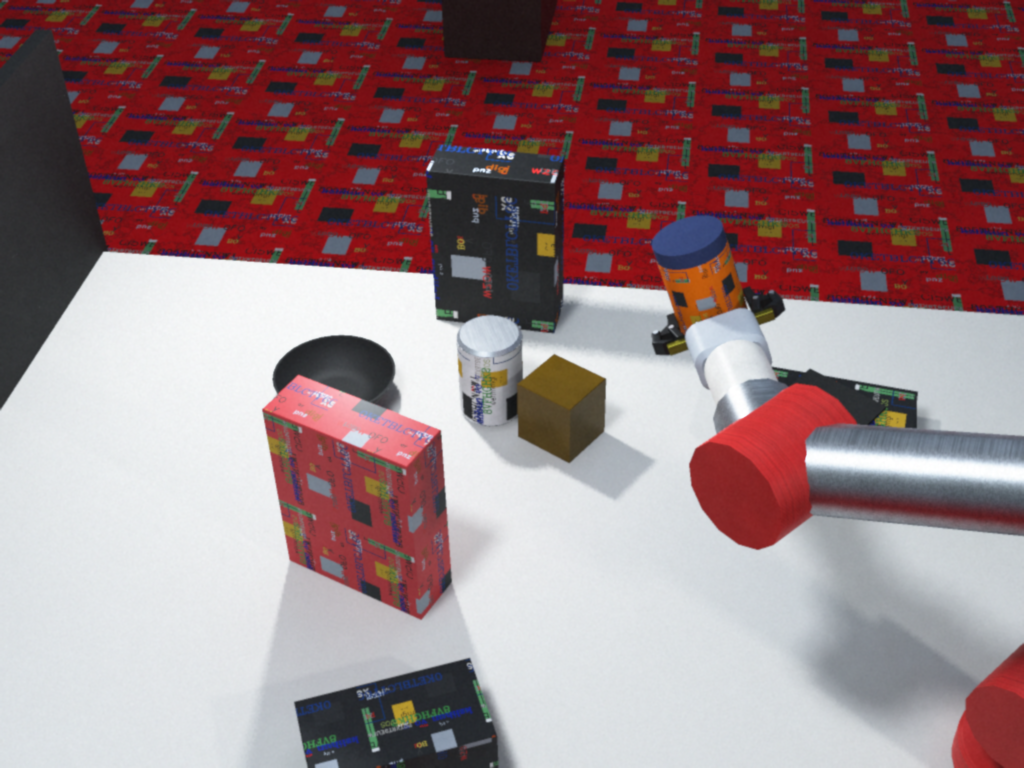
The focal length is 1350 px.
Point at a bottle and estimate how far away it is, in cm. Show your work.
Pixel: (698, 269)
Endpoints: (681, 219), (714, 316)
Apparent span = √((714 - 681)² + (316 - 219)²) = 102 px
Real span ≈ 9.4 cm
Depth = focal length × real span / apparent span = 1350 × 9.4 / 102 = 124.4 cm
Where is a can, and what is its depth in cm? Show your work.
Pixel: (489, 369)
Endpoints: (489, 316), (489, 425)
Apparent span = 425 - 316 = 109 px
Real span ≈ 12.5 cm
Depth = focal length × real span / apparent span = 1350 × 12.5 / 109 = 154.8 cm
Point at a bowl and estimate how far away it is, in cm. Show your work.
Pixel: (339, 366)
Endpoints: (279, 360), (395, 372)
Apparent span = √((395 - 279)² + (372 - 360)²) = 117 px
Real span ≈ 14.0 cm
Depth = focal length × real span / apparent span = 1350 × 14.0 / 117 = 161.5 cm
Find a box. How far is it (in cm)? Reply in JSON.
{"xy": [361, 494], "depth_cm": 126.4}
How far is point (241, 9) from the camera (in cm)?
414.2
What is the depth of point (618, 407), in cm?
157.7
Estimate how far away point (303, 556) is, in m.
1.383
